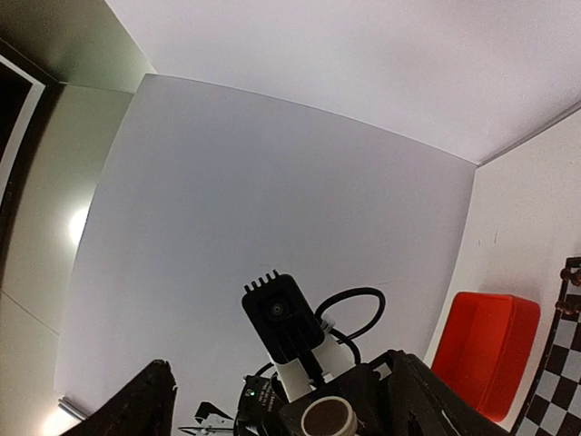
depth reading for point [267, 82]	0.703 m
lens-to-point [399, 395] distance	0.083 m
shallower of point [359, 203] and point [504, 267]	point [504, 267]
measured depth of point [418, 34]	0.385 m
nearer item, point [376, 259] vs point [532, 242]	point [532, 242]
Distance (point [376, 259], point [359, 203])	0.137 m
